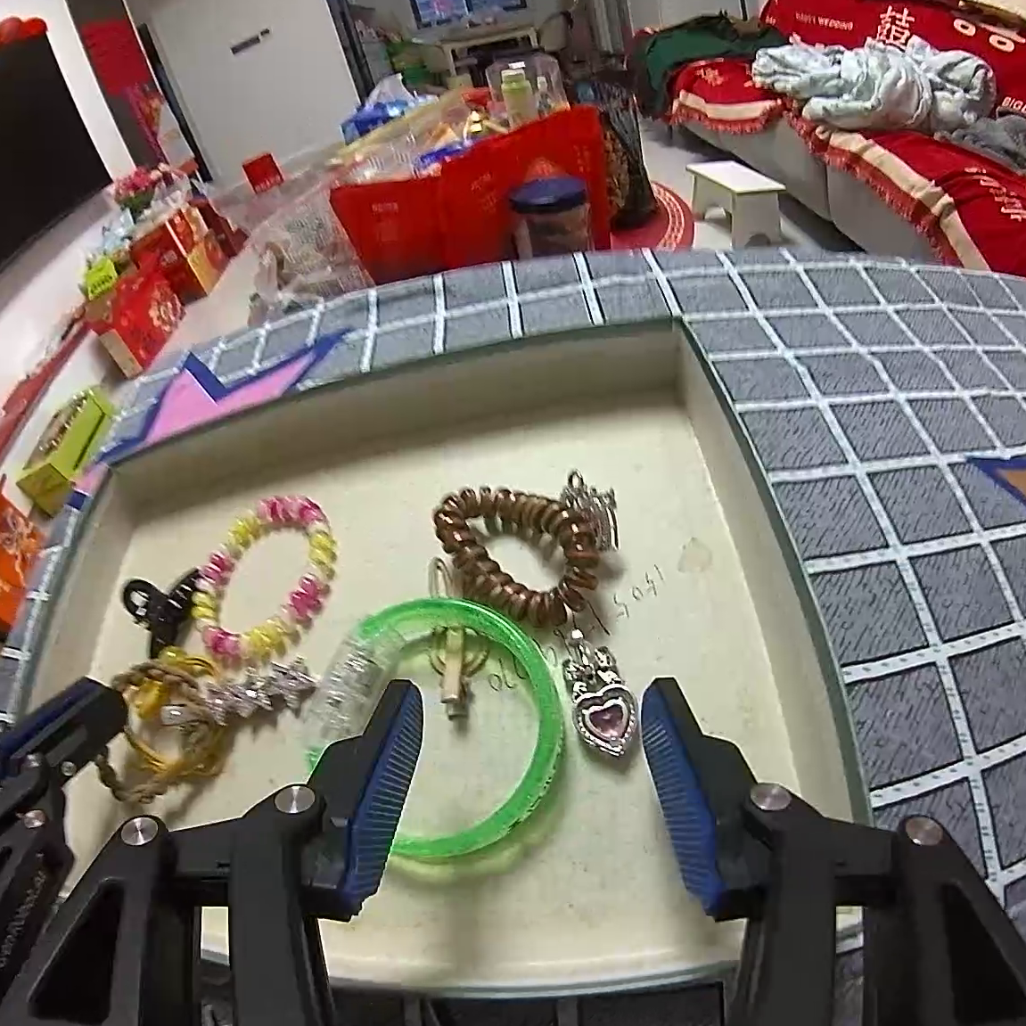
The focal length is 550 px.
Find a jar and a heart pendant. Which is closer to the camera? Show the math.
Jar: pixel (551, 207), depth ≈ 50.8 cm
Heart pendant: pixel (605, 713), depth ≈ 14.4 cm
Comparison: 14.4 < 50.8
Answer: heart pendant
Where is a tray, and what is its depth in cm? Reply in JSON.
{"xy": [580, 903], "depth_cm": 12.1}
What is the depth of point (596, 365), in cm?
20.5
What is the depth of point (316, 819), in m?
0.072
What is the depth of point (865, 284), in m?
0.248
